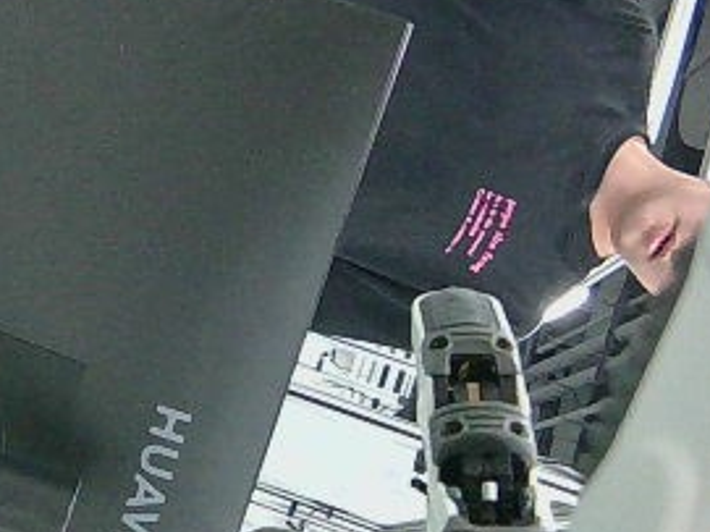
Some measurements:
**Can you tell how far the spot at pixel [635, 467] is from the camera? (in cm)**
Roughly 8 cm.

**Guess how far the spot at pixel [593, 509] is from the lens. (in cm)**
8 cm.

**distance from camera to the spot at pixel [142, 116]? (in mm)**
602 mm or so.

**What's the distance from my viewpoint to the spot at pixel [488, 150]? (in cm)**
Estimated at 158 cm.

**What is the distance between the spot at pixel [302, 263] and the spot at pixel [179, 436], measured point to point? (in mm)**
~108 mm

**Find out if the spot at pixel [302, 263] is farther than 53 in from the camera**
no

